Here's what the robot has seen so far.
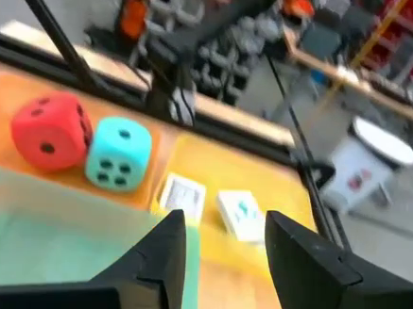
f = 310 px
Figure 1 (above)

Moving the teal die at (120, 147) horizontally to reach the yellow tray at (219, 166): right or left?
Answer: right
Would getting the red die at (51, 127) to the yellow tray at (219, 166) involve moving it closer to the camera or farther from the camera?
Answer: farther
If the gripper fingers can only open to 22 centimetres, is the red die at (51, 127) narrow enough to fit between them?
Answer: yes
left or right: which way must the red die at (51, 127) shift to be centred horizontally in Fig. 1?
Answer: right
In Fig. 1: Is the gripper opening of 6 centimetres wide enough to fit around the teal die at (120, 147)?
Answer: no
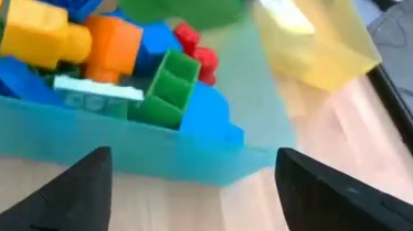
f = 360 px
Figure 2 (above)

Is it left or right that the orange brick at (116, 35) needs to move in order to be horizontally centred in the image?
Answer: right
